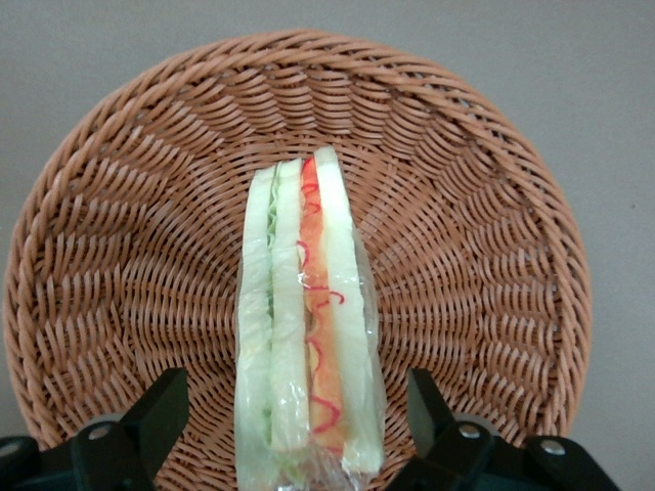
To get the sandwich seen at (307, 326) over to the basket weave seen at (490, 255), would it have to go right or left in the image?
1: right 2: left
1: right

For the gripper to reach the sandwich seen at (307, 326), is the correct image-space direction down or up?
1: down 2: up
2: up

